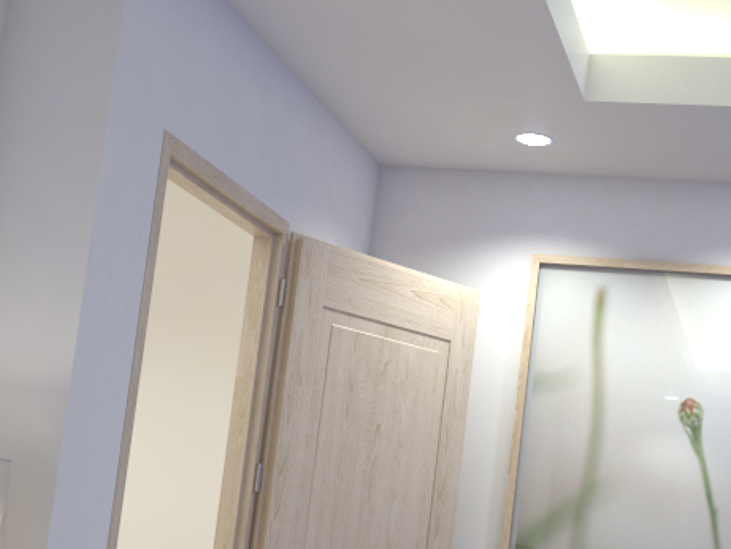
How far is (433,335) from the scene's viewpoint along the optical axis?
15.8 ft

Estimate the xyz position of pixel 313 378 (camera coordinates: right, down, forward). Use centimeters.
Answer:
(-16, 33, 445)

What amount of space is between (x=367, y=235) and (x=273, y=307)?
0.96 metres

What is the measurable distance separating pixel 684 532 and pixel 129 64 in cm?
255

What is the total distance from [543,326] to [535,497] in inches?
24.4

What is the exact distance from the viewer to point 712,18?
14.1 ft

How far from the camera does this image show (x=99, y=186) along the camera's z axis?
3.29 metres

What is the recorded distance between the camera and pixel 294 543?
4.36 m

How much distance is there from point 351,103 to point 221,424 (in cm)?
139

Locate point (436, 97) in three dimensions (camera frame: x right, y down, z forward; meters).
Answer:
(0.23, -0.55, 4.49)

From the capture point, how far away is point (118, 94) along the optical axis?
11.0ft

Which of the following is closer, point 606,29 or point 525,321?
point 606,29

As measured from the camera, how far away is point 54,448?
10.4 ft

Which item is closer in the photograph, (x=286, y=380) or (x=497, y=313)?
(x=286, y=380)

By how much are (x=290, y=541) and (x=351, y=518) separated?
0.86ft

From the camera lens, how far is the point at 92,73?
3349 millimetres

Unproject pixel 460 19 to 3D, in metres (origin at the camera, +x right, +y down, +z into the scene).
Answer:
(0.26, -0.68, 3.83)

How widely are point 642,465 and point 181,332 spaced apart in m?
1.84

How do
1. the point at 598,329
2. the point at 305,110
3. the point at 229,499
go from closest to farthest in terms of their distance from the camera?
the point at 229,499
the point at 305,110
the point at 598,329

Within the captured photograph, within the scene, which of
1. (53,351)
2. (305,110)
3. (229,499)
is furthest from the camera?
(305,110)

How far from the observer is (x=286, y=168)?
4.43 metres

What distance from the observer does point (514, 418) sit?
500 centimetres
